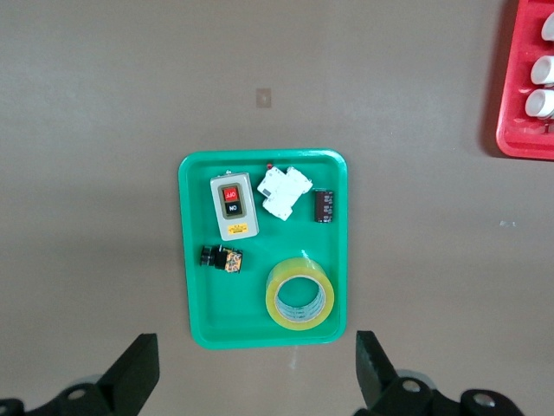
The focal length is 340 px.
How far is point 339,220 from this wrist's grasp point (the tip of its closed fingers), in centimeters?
40.1

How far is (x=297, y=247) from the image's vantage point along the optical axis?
57.5 cm

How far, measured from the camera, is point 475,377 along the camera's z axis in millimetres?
641

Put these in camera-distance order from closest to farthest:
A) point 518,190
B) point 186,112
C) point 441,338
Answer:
1. point 186,112
2. point 518,190
3. point 441,338

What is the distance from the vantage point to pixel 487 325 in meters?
0.621

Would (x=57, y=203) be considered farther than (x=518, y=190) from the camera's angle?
No

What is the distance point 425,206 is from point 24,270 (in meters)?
0.687

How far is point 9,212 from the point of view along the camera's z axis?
0.539 m

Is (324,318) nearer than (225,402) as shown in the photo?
Yes

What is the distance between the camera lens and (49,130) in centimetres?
52.0

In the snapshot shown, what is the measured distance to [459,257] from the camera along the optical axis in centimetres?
59.4

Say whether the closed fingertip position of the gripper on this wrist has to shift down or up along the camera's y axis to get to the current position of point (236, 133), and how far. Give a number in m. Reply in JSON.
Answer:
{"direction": "up", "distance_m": 0.186}

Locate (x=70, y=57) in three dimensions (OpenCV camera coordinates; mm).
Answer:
(-317, -233, 503)

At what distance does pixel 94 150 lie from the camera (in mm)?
529

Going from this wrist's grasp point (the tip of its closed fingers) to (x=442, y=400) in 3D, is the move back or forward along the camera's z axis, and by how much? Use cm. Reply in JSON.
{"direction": "back", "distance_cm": 6.1}

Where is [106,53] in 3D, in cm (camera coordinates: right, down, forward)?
(-26.3, -24.0, 50.4)

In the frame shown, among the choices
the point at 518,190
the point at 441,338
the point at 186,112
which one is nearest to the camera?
the point at 186,112

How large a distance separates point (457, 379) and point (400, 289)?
22.6 centimetres

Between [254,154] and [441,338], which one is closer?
[254,154]

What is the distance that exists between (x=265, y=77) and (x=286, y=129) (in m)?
0.086

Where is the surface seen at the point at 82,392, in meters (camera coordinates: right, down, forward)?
(-0.062, 0.057, 0.105)

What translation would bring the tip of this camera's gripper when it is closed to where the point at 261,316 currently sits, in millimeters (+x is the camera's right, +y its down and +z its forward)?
(-21, 124, 431)

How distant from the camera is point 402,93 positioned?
537 millimetres

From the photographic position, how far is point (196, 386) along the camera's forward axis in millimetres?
614

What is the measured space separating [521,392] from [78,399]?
0.822m

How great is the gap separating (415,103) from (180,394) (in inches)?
25.89

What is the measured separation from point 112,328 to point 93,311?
0.045m
